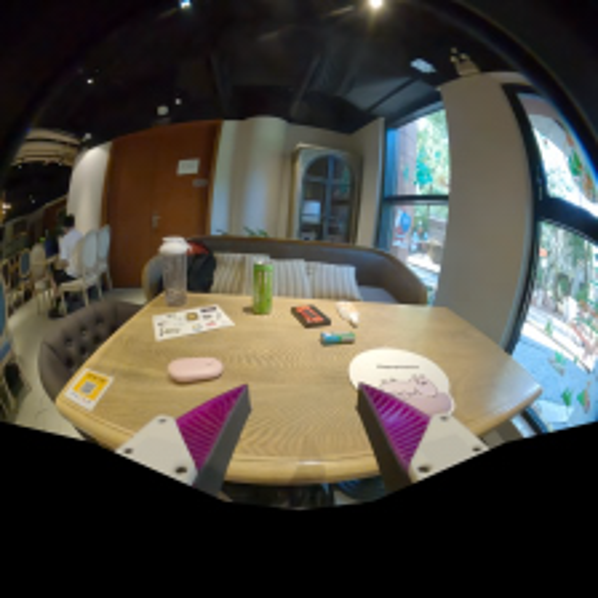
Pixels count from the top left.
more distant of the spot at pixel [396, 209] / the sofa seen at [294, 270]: The spot at pixel [396, 209]
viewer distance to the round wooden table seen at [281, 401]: 0.4 meters
